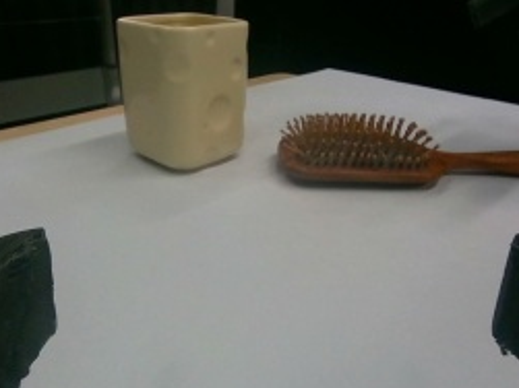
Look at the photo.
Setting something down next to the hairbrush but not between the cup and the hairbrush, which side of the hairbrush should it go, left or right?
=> Right
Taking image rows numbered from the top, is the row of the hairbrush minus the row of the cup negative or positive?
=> Positive
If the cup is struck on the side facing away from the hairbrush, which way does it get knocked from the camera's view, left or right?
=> Right
